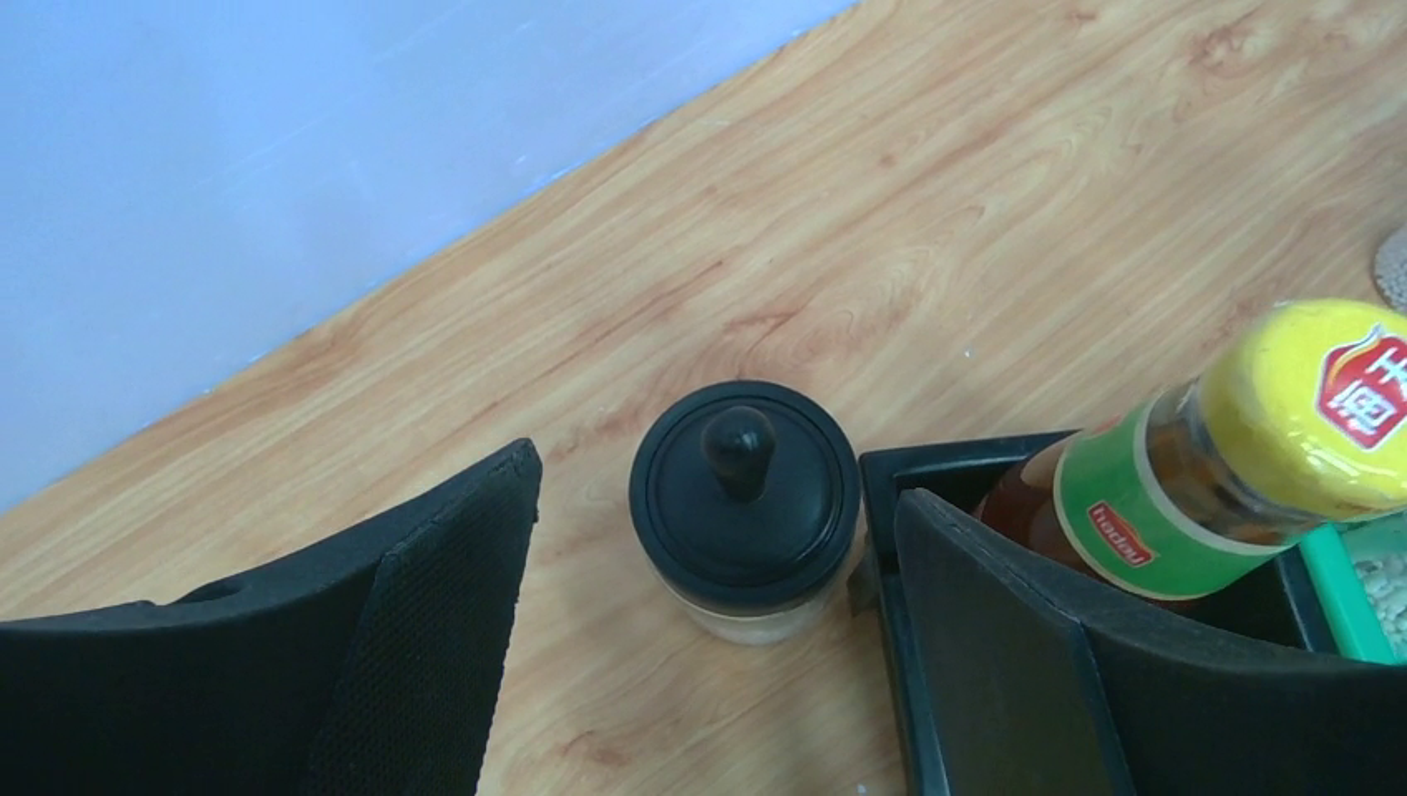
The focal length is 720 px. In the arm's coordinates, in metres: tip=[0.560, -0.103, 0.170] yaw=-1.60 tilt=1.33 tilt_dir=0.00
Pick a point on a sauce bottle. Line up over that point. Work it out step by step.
Sauce bottle: pixel (1160, 501)
Where the gripper would land: (729, 541)
Offset right in the picture ≈ 0.084 m
Offset up in the picture ≈ -0.007 m, ignoring height (the point only appears above the landing spot because of the viewpoint)
Picture right, in the arm's axes = (cos(yaw), sin(yaw)) = (cos(-1.60), sin(-1.60)) = (-0.029, -1.000)
Picture up, in the arm's axes = (-sin(yaw), cos(yaw)) = (1.000, -0.029)
Move = offset right × picture right + offset up × picture up = 0.084 × (-0.029, -1.000) + (-0.007) × (1.000, -0.029) = (-0.009, -0.084) m
Target = tip + move = (0.560, -0.103) + (-0.009, -0.084) = (0.551, -0.187) m
Distance to move = √((-0.009)² + (-0.084)²) = 0.084 m
Lined up before moving (within 0.02 m)? 0.084 ≥ 0.02, so no
